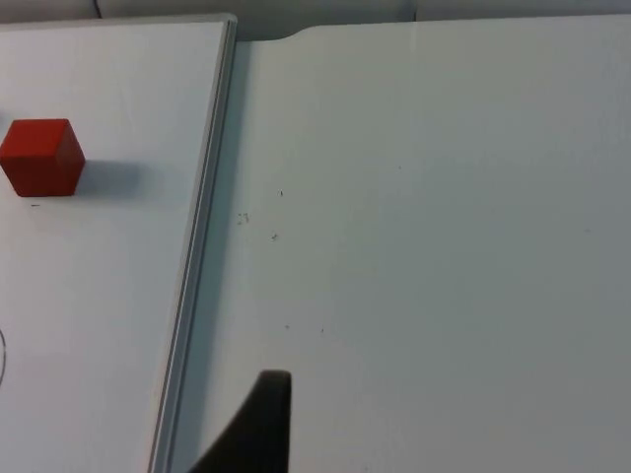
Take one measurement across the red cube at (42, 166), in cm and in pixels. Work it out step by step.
Real span: about 6.7 cm
Opposite edges: (42, 119), (42, 196)
Span in the image = 196 - 119 = 77 px
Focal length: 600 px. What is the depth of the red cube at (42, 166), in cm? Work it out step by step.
Distance = focal length * real span / span in the image = 600 * 6.7 / 77 = 52.2 cm
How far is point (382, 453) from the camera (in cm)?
38.7
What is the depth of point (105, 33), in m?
0.72
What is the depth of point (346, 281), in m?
0.48
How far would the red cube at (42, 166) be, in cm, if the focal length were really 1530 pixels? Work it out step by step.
Distance = focal length * real span / span in the image = 1530 * 6.7 / 77 = 133.1 cm
